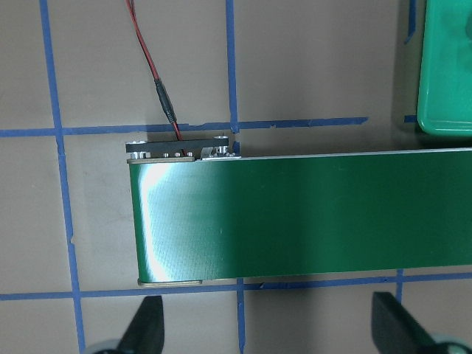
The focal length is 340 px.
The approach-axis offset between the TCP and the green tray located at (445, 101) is 12.9 inches.
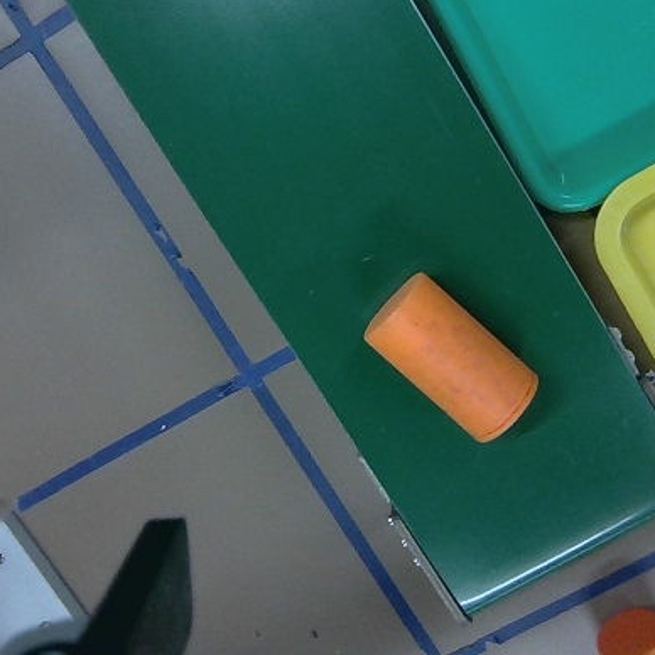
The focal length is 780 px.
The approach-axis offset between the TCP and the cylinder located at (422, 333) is 9.3 inches.
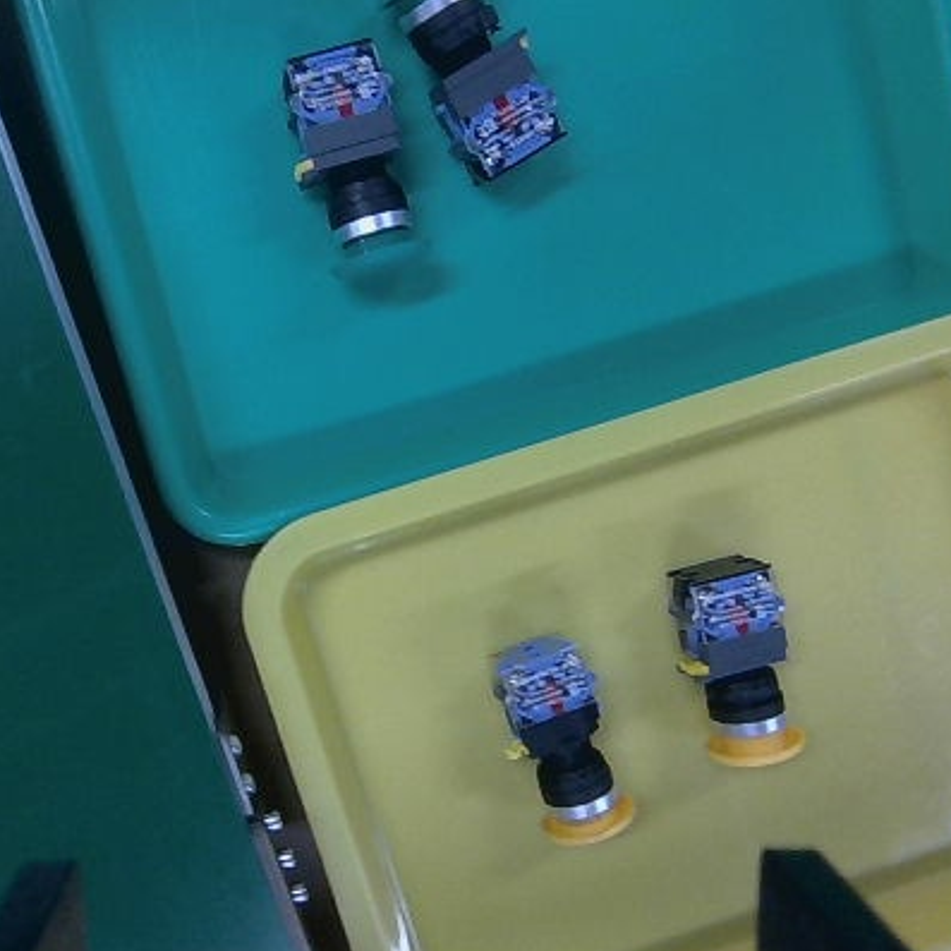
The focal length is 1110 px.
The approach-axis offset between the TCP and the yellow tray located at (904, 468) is 11.9 inches.
